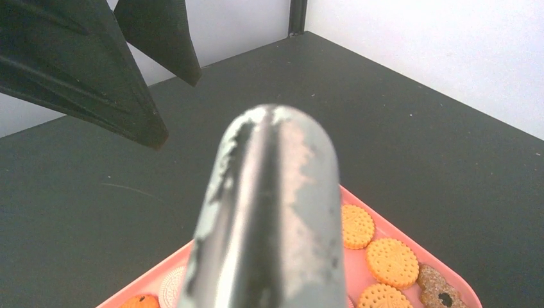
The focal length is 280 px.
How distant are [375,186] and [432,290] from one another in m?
0.125

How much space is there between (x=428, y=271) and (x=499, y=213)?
13.8 centimetres

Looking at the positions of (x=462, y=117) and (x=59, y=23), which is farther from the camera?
(x=462, y=117)

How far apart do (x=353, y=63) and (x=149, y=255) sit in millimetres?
487

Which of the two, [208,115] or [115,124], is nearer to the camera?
[115,124]

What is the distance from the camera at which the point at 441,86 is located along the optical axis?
1.641ft

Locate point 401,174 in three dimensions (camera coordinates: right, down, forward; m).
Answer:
(0.167, 0.024, 0.348)

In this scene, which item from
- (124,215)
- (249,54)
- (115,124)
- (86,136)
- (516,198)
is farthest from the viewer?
(249,54)

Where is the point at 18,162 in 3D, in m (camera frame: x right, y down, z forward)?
(-0.317, 0.009, 0.347)

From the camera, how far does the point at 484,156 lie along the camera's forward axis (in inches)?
14.73

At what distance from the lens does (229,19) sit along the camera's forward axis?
1.834 ft

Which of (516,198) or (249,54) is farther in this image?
(249,54)

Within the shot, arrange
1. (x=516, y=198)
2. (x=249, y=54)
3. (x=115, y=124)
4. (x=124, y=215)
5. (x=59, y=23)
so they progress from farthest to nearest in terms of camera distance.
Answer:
(x=249, y=54), (x=516, y=198), (x=124, y=215), (x=115, y=124), (x=59, y=23)

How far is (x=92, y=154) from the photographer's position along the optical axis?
35.9 centimetres

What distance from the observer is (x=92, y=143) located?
1.226 ft

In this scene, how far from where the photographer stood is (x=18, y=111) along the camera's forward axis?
0.412m

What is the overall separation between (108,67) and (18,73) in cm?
2.9

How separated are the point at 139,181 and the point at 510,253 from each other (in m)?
0.407

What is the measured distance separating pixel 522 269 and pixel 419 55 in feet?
1.244

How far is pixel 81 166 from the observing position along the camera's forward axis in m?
0.345

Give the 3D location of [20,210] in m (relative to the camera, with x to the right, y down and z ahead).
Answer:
(-0.269, 0.061, 0.298)

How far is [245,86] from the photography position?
1.582 ft

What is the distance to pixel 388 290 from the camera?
0.781 ft
